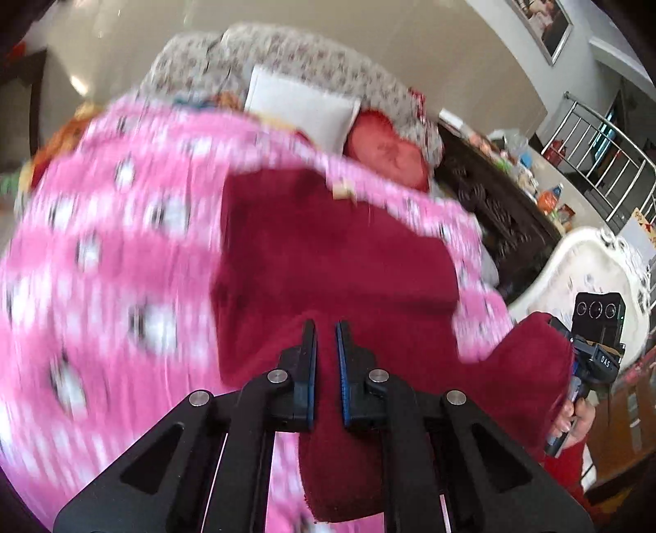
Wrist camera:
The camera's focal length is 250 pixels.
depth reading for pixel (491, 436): 0.05 m
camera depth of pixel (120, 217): 0.23 m
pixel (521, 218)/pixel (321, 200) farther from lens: Pixel (521, 218)
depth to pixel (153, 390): 0.17 m
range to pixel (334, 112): 0.77 m
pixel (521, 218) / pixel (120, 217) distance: 1.32 m
